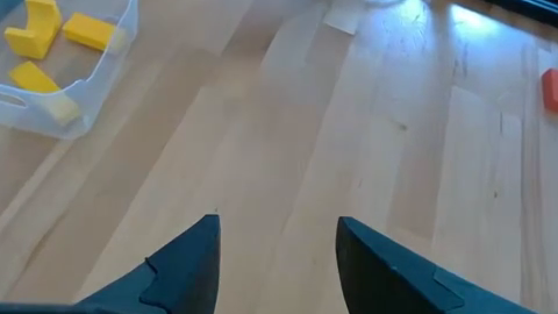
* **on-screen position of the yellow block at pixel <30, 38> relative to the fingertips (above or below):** above
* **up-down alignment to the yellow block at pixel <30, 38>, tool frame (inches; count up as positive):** 2.0
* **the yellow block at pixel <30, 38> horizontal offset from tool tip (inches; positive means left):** 9.0
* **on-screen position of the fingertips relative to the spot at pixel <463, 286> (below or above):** above
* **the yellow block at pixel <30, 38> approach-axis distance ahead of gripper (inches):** 12.0
